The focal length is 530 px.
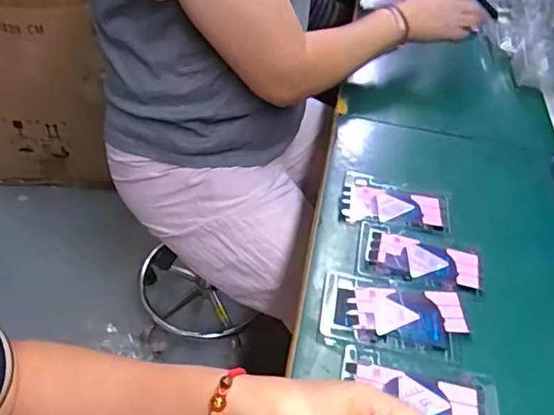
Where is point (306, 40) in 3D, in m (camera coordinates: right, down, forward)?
(0.038, -0.215, 0.683)

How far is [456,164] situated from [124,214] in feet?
3.182

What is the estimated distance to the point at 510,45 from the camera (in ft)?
2.880

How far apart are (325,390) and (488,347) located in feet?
0.731

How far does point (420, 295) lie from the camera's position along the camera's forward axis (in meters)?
0.512

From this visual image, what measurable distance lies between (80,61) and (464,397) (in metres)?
1.100

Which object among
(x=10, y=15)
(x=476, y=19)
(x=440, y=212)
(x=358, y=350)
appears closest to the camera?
(x=358, y=350)

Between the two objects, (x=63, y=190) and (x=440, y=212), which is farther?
(x=63, y=190)

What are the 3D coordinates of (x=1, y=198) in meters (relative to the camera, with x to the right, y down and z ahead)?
(-0.805, -0.028, 1.519)

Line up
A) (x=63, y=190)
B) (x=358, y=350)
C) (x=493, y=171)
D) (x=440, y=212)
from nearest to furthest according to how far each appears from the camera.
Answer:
(x=358, y=350), (x=440, y=212), (x=493, y=171), (x=63, y=190)

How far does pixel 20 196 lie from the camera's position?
4.986 ft

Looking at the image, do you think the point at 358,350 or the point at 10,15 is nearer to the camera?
the point at 358,350

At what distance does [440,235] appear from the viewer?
0.570 m

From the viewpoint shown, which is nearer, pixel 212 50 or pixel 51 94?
pixel 212 50

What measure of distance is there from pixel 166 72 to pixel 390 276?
40.1 cm

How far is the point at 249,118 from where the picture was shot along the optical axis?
2.501 feet

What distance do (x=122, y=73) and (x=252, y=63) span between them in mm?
193

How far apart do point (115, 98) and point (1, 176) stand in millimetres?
959

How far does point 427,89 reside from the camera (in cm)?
90.3

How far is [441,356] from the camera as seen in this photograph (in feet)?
1.553

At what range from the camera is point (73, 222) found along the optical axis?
144.0cm

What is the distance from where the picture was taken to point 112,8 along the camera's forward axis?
68.5 cm

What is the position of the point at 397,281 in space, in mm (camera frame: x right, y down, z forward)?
(117, 72, 522)
